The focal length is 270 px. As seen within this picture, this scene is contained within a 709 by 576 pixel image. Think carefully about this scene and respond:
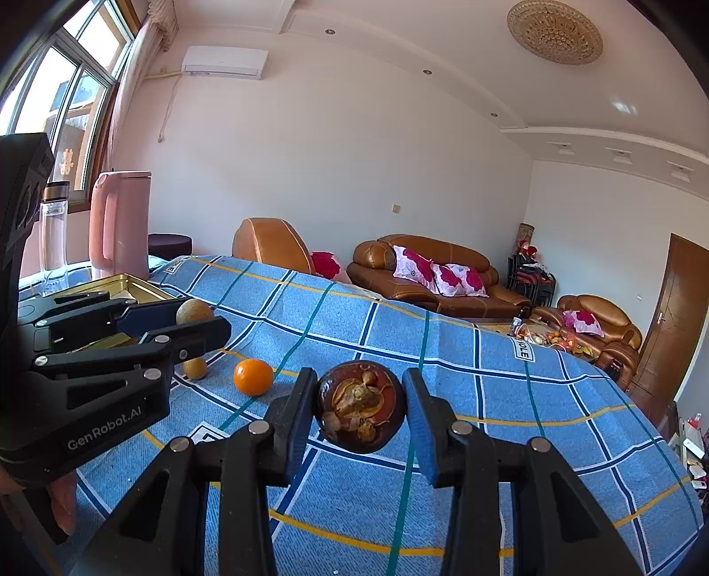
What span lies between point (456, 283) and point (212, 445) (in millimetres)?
2730

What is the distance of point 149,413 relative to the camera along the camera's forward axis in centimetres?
6.5

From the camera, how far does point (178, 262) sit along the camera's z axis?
0.439 meters

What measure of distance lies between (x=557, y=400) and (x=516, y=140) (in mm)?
4457

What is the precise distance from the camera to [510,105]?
2.340m

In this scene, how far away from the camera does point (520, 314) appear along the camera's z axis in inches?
113.95

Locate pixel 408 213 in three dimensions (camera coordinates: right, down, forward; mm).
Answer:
(573, -1036, 2927)

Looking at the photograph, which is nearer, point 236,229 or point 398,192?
point 236,229

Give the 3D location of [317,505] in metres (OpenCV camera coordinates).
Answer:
(-0.027, 0.136, 0.148)

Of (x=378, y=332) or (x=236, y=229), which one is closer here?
(x=378, y=332)

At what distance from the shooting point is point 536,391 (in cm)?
28.8

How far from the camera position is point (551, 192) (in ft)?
10.695

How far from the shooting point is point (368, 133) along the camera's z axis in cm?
241.5

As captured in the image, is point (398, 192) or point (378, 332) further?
point (398, 192)

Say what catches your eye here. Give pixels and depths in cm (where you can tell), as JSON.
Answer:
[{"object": "pink jug", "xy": [120, 224]}, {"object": "dark brown mangosteen", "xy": [360, 408], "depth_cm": 9.8}, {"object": "clear bottle", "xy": [54, 231]}]

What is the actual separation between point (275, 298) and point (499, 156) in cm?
415.6

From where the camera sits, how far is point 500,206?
347.2 cm

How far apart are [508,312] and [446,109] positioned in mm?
2577
